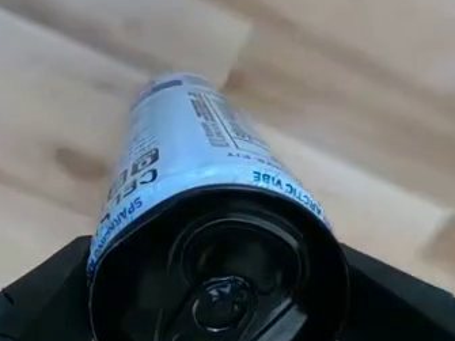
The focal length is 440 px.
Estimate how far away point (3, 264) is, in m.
0.295
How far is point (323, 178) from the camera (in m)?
0.246
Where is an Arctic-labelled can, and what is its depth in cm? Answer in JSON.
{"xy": [219, 269], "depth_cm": 8.9}
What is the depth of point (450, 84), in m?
0.221
